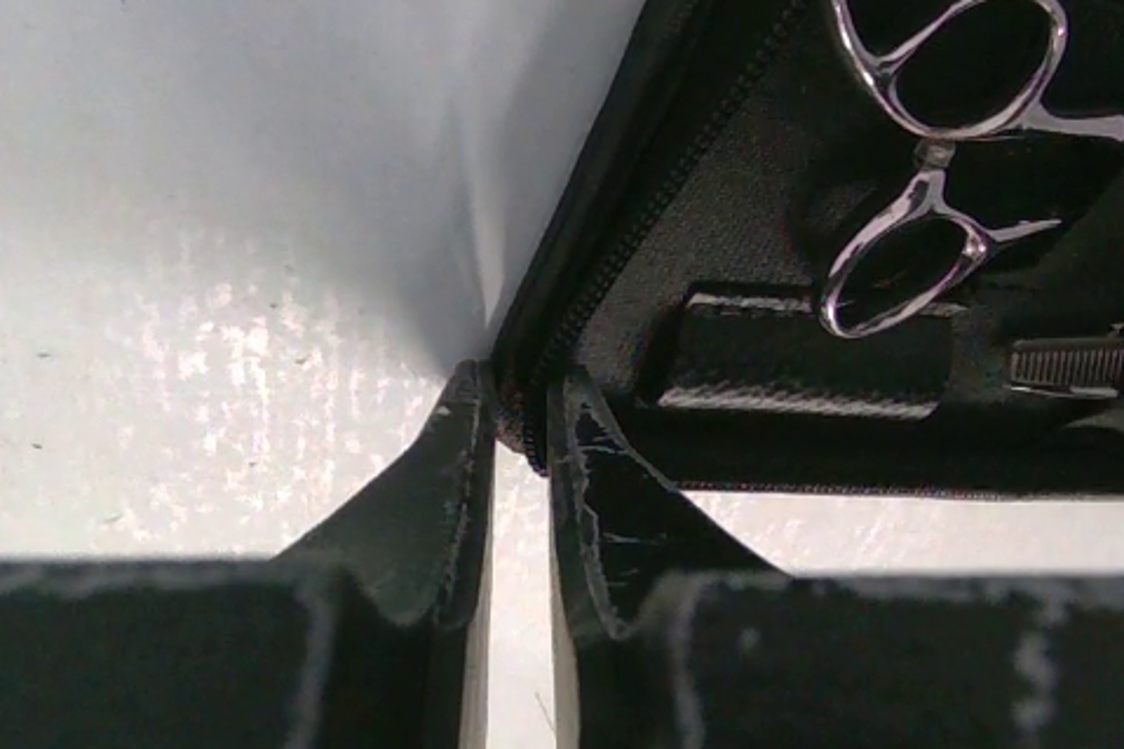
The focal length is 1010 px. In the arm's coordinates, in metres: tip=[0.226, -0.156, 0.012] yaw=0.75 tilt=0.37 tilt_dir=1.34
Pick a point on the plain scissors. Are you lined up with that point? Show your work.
Plain scissors: at (942, 153)
Where the gripper would land: (516, 359)
Gap right in the picture ≈ 0.055 m
Gap up in the picture ≈ 0.035 m
Picture right, in the arm's axes = (cos(yaw), sin(yaw)) = (cos(0.75), sin(0.75)) = (0.732, 0.682)
Picture up, in the arm's axes = (-sin(yaw), cos(yaw)) = (-0.682, 0.732)
Move = gap right × picture right + gap up × picture up = 0.055 × (0.732, 0.682) + 0.035 × (-0.682, 0.732) = (0.016, 0.063) m
New position = tip + move = (0.226, -0.156) + (0.016, 0.063) = (0.242, -0.093) m
Distance to move = √(0.016² + 0.063²) = 0.065 m
Lined up (within 0.02 m)? 0.065 ≥ 0.02, so no
